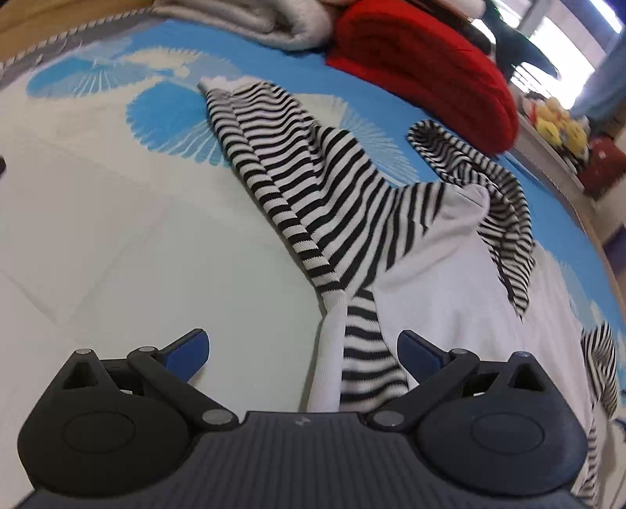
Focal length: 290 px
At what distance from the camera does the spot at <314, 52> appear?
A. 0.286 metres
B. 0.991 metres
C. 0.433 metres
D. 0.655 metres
D

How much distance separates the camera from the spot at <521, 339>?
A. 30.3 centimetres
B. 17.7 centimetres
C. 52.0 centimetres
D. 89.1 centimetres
A

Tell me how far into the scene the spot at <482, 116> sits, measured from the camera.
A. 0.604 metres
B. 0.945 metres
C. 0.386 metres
A

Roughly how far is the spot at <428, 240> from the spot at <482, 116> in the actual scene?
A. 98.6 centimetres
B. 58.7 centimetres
B

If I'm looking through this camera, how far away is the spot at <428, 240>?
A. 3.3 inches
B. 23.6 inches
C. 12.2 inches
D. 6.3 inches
C

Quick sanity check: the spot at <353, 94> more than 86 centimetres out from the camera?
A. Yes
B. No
B

